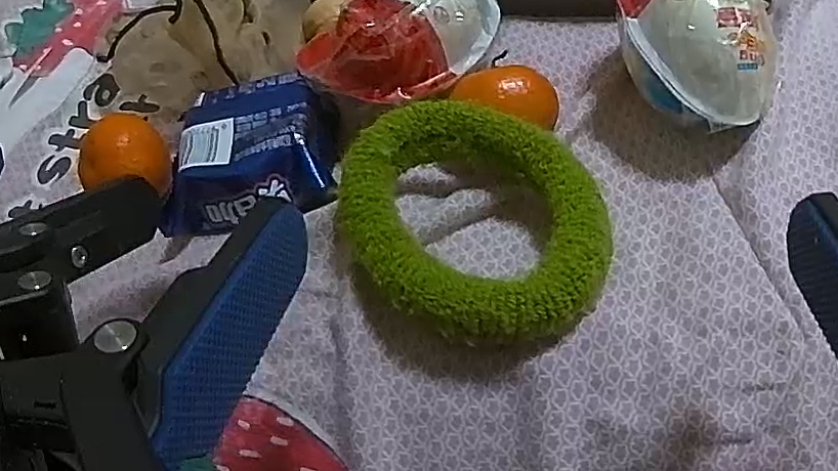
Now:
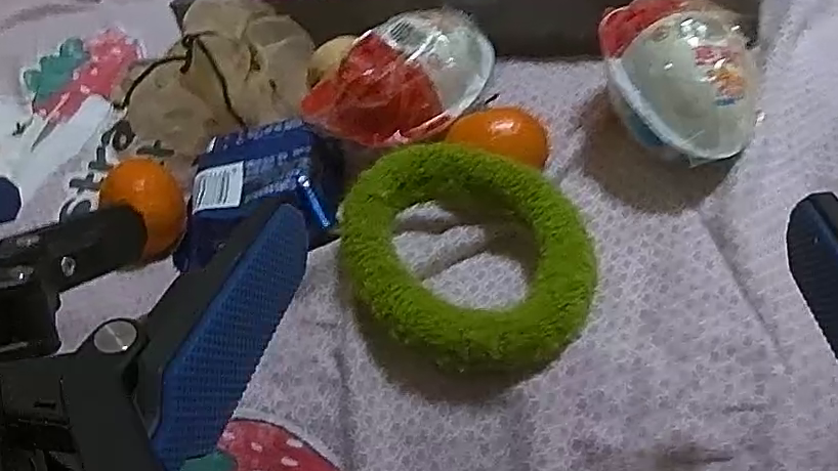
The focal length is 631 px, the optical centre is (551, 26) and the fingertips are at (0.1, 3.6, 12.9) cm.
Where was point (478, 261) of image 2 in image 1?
[483, 227]
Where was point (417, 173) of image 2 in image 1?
[421, 131]
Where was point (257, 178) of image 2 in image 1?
[248, 135]
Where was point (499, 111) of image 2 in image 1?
[507, 69]
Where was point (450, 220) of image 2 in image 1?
[453, 183]
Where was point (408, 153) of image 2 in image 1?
[411, 110]
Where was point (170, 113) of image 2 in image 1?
[156, 66]
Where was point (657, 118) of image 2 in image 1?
[674, 80]
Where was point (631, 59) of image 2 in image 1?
[649, 19]
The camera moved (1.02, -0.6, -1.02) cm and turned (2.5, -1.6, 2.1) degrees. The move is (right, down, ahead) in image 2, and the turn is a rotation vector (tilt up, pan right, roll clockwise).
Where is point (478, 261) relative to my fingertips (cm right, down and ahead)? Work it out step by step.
Match in image 1: (483, 227)
Lens distortion: small
Without the rotation = (483, 227) rotated by (-2.5, 1.6, -2.1) degrees = (508, 259)
Disparity in x = 508 - 478 = 30 px
Pixels from centre = 508 - 551 = -43 px
Depth = (focal length * move right - pixels from centre * move ahead) / disparity = (631 * 1.02 - (-43) * (-1.02)) / 30 = (643.62 - 43.86) / 30 = 599.76 / 30 = 20.0 cm
Right of the camera: about -2.4 cm
Down from the camera: about 7.9 cm
From the fingertips = (right, down, depth) - fingertips = (-2.4, 7.9, 20.0) - (0.1, 3.6, 12.9) = (-2.5, 4.3, 7.1) cm
Would the fingertips close on that exact spot? no
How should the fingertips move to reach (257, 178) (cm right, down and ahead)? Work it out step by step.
Match in image 1: (248, 135)
Lens distortion: too large to triangulate
Estimated depth: about 20.1 cm
Right of the camera: about -10.4 cm
Down from the camera: about 5.4 cm
From the fingertips = (right, down, depth) - fingertips = (-10.4, 5.4, 20.1) - (0.1, 3.6, 12.9) = (-10.5, 1.8, 7.2) cm
Would the fingertips close on that exact spot? no
